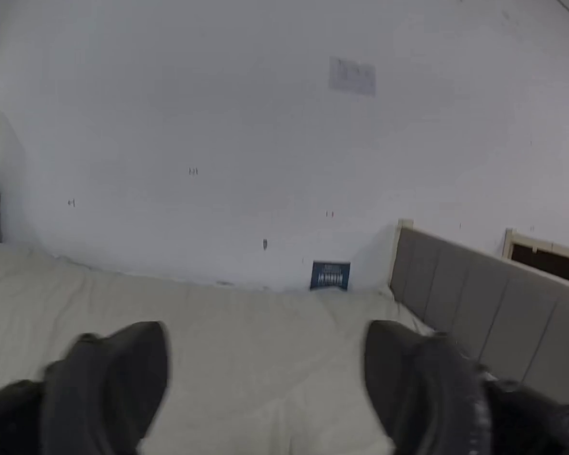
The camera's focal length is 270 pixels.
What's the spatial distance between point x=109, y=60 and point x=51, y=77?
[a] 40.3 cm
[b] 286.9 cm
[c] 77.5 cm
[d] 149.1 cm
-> [a]
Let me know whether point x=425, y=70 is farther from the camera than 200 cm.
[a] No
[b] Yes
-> [a]
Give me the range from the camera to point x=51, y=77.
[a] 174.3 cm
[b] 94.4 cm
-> [b]
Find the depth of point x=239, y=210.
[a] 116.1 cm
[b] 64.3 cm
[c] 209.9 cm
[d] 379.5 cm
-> [a]
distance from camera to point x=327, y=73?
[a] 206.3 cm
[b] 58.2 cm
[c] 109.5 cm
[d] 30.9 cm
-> [c]
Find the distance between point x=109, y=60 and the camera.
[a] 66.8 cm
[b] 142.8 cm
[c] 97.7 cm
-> [c]
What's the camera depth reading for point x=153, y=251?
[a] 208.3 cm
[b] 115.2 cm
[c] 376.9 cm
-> [b]
